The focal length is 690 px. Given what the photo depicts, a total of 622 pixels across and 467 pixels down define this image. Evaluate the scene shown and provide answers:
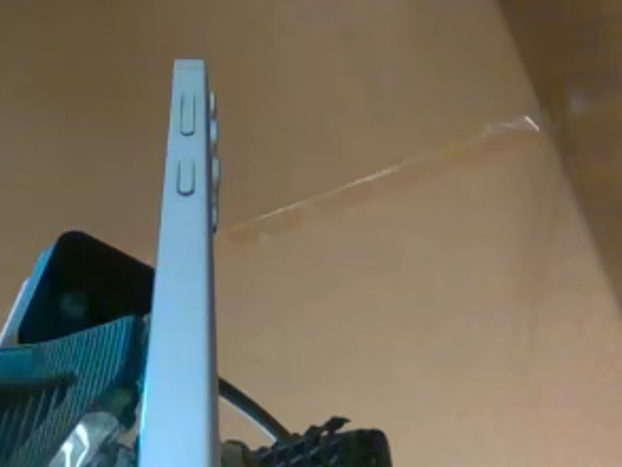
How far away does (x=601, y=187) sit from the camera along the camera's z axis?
2.382 ft

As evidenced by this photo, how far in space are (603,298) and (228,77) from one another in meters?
0.461

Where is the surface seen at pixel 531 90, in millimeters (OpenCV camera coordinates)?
(222, -149, 780)

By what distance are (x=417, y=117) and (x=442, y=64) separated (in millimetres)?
61

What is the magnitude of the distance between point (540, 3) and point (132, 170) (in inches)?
17.84

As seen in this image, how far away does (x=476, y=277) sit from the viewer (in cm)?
79.2

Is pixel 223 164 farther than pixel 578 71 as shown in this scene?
Yes

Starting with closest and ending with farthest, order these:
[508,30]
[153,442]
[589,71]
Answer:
[153,442] → [589,71] → [508,30]

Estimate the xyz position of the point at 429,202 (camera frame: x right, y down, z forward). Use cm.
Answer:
(12.3, -3.3, 79.1)

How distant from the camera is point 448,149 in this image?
0.787m

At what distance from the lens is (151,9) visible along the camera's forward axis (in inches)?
31.06

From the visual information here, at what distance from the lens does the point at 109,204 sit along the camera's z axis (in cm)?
80.3

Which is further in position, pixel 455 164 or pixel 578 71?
pixel 455 164

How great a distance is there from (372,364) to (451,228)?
0.563 ft

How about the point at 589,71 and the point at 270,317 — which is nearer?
the point at 589,71

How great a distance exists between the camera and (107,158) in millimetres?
800

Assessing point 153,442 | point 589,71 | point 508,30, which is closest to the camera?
point 153,442

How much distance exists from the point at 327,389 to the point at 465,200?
0.840 ft

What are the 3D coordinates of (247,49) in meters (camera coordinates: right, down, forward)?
(-0.075, -0.210, 0.790)

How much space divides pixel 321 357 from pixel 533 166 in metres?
0.303

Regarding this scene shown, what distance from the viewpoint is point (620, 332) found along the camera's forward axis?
0.787 meters

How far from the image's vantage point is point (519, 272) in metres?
0.789

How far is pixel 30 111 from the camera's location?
799 millimetres
